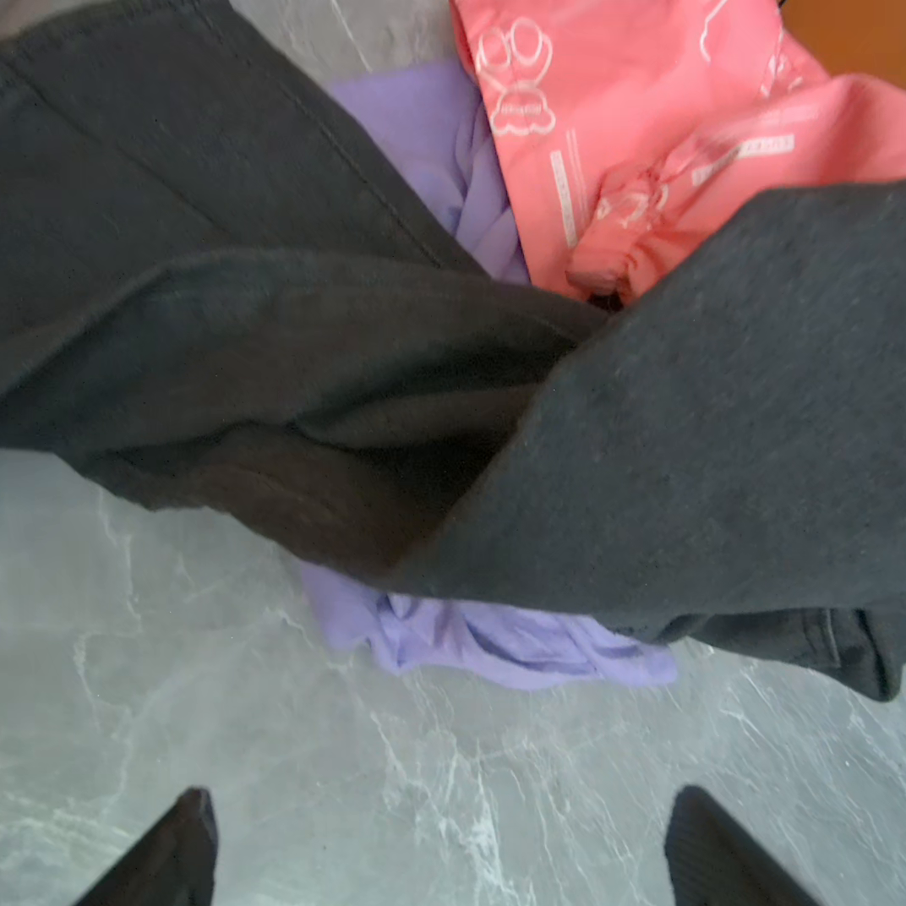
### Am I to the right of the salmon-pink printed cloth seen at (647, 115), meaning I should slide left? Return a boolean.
False

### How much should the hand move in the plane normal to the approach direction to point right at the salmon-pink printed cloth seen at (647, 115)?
Right: 10.1 cm, up: 11.9 cm

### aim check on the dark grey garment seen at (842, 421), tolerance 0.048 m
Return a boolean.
False

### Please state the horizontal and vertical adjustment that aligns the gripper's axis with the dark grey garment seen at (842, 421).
Right: 8.9 cm, up: 4.5 cm

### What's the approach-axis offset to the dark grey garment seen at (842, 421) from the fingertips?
About 5.7 cm

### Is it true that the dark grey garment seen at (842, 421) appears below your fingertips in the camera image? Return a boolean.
False

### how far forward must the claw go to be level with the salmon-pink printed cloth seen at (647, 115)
About 26.3 cm

